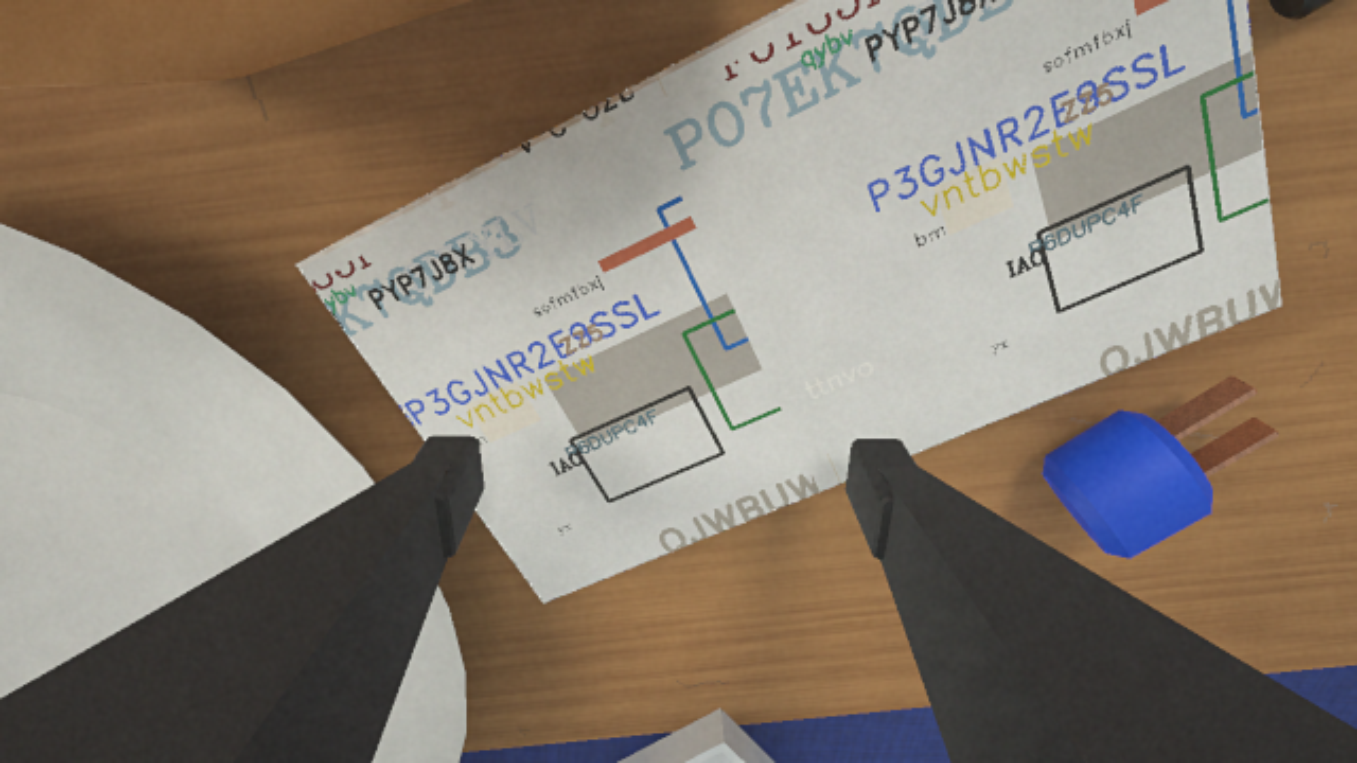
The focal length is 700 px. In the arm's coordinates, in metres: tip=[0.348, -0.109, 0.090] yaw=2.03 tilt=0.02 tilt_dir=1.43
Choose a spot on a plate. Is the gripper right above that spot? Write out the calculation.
Plate: pixel (157, 480)
Where the gripper would land: (665, 428)
Error right in the picture ≈ -0.113 m
Error up in the picture ≈ -0.023 m
Picture right, in the arm's axes = (cos(yaw), sin(yaw)) = (cos(2.03), sin(2.03)) = (-0.443, 0.896)
Picture up, in the arm's axes = (-sin(yaw), cos(yaw)) = (-0.896, -0.443)
Move = error right × picture right + error up × picture up = -0.113 × (-0.443, 0.896) + (-0.023) × (-0.896, -0.443) = (0.071, -0.091) m
Target = tip + move = (0.348, -0.109) + (0.071, -0.091) = (0.419, -0.200) m
Distance to move = √(0.071² + (-0.091)²) = 0.115 m
Lined up (within 0.02 m)? 0.115 ≥ 0.02, so no
